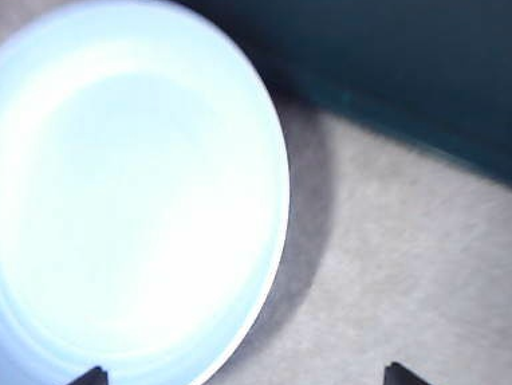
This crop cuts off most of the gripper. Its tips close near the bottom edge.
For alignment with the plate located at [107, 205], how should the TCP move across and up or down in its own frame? 70 mm left, then 23 mm down
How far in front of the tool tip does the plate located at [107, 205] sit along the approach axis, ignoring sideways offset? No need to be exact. 186 mm
